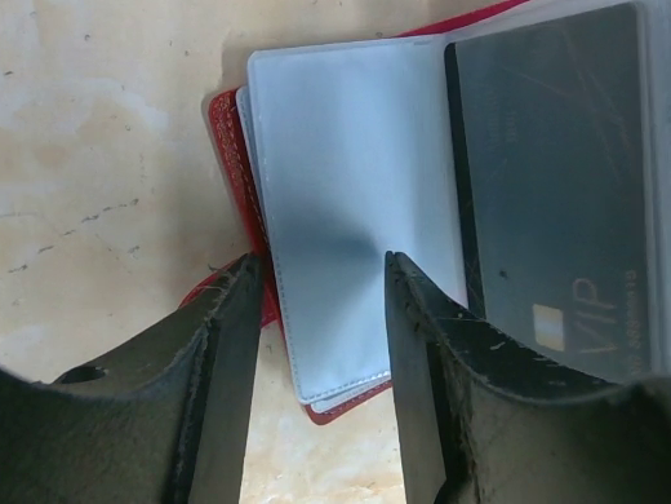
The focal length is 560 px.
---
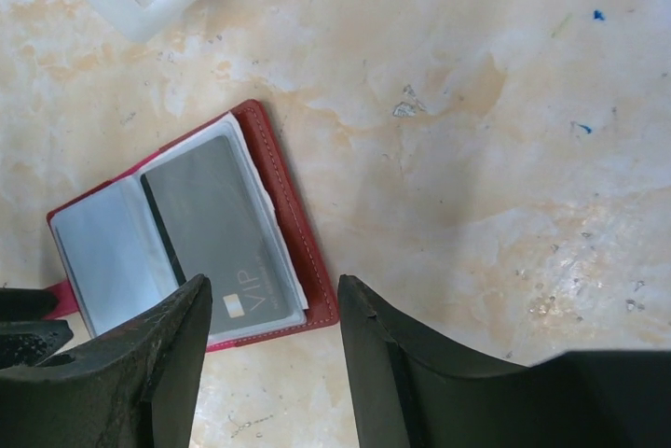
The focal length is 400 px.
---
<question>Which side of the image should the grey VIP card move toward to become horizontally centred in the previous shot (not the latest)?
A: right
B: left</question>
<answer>B: left</answer>
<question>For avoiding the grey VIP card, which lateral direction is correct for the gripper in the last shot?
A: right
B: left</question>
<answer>A: right</answer>
